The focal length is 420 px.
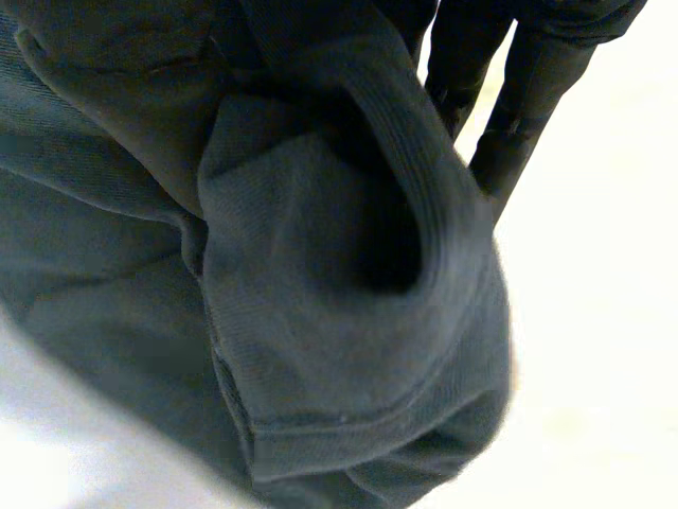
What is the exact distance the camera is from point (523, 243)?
0.507m

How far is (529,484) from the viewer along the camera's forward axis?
0.463 metres

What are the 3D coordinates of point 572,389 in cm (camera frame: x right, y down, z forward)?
(26.5, 15.5, 46.2)

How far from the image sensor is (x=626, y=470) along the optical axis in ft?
1.413

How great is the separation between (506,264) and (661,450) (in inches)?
9.45

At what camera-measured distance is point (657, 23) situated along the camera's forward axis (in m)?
0.489

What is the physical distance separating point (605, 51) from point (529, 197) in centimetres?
20.1

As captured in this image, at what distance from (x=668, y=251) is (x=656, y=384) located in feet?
0.465

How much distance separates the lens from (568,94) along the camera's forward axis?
51.4cm

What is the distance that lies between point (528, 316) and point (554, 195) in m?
0.150

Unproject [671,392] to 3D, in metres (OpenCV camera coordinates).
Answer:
(0.347, 0.146, 0.427)

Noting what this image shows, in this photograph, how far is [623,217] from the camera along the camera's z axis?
0.469m

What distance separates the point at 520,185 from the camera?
1.706 feet

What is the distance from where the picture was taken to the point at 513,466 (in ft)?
1.550

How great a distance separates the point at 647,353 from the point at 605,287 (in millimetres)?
78

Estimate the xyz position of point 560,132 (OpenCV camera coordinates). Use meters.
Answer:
(0.278, -0.147, 0.511)

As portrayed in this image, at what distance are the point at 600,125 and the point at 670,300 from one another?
21.4 cm

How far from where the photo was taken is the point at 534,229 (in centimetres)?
50.5
